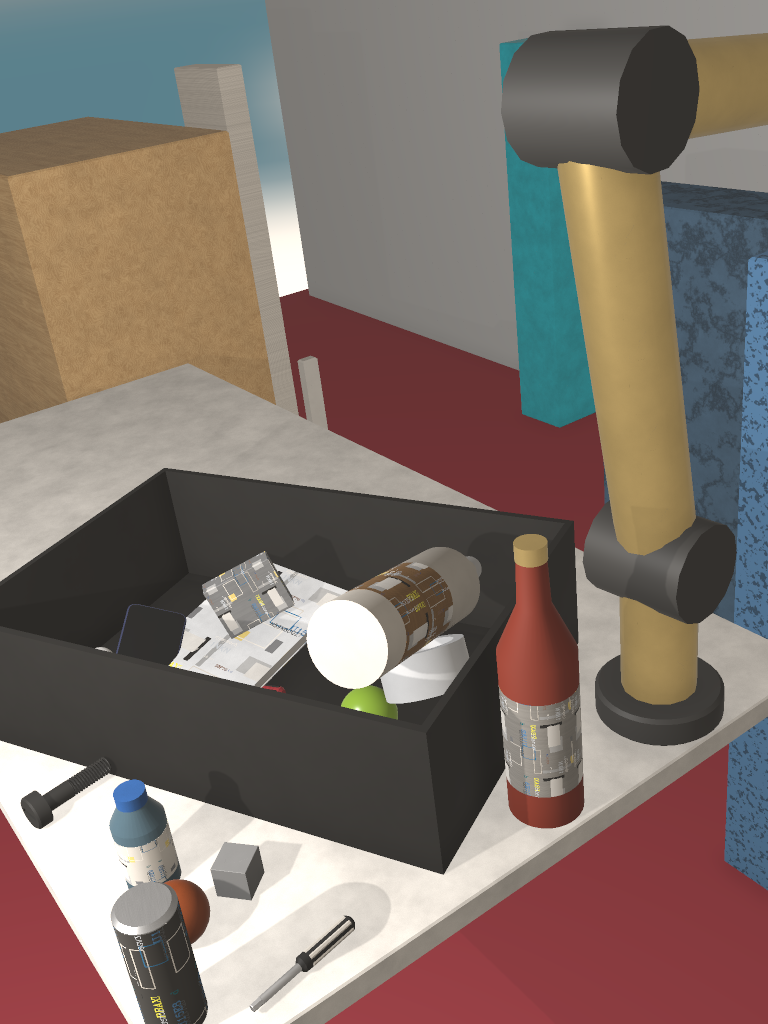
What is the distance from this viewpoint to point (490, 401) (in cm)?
441.0

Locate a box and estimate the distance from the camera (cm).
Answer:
(248, 595), 130.7 cm

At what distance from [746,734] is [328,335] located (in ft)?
12.587

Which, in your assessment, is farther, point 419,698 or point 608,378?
point 419,698

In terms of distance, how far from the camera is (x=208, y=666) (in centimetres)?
129.9

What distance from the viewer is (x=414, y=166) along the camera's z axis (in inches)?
190.07

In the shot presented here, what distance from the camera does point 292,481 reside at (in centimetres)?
182.8

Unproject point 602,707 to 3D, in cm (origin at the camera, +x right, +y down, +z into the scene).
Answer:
(23.7, 21.2, 116.8)

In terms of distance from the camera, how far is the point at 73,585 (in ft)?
4.501

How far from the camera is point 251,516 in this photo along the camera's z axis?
4.819 ft

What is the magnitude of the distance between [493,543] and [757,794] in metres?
1.006

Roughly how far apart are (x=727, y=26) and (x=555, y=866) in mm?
2497

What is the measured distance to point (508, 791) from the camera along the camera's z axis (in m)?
1.070

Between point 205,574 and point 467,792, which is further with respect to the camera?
point 205,574

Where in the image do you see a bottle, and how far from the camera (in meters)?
(540,698), 0.979 meters

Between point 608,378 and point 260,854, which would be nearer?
point 608,378

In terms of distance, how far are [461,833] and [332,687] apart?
0.301 meters

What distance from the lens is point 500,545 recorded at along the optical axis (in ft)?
4.255

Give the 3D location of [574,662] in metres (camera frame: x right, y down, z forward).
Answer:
(0.174, 0.137, 0.981)
